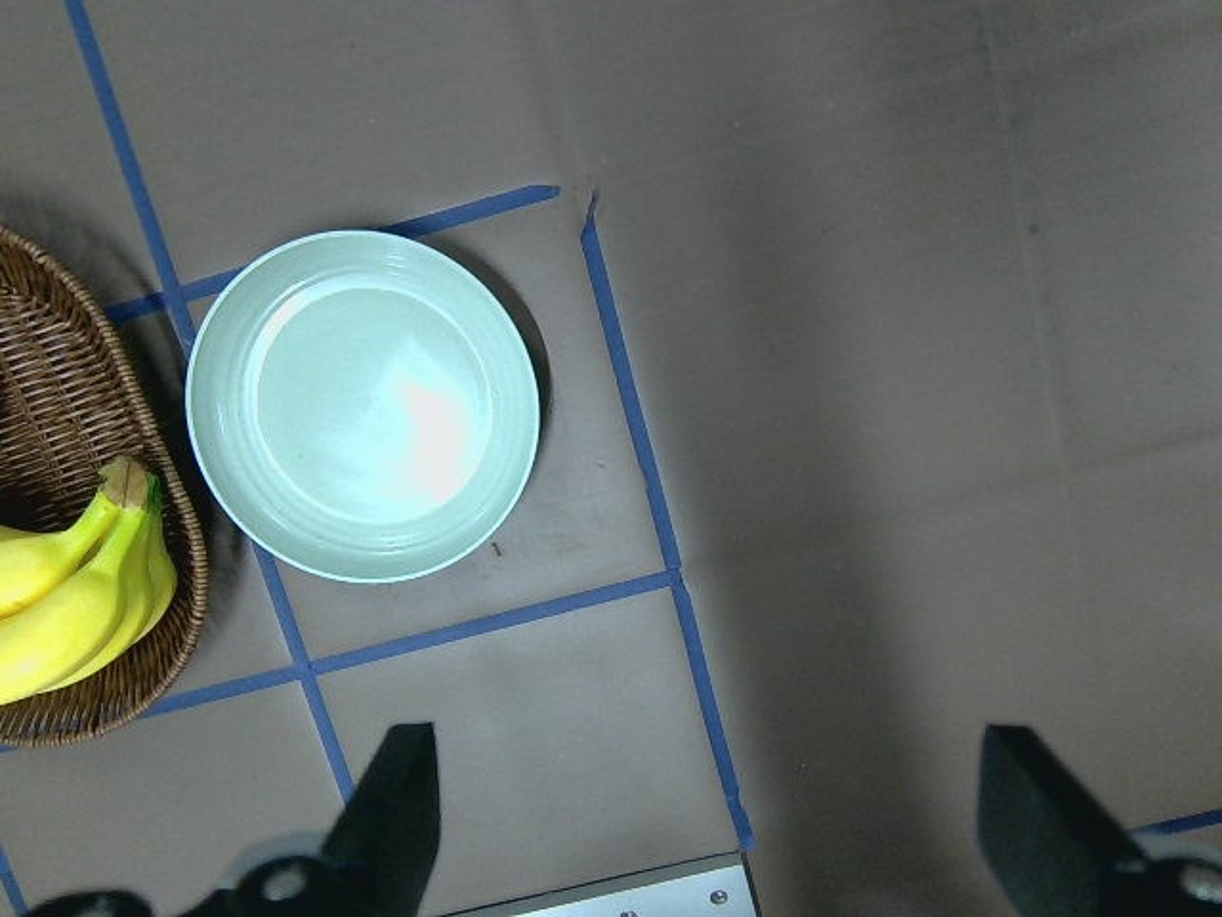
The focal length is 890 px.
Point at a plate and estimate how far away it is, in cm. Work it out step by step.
Position in the image: (363, 405)
Opposite edges: (188, 406), (541, 406)
Size in the image = 541 - 188 = 353 px
Actual size ≈ 19.5 cm
Distance = focal length * actual size / size in the image = 890 * 19.5 / 353 = 49.2 cm
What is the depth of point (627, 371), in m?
0.51
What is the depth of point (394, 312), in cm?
50.1
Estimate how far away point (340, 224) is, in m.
0.50
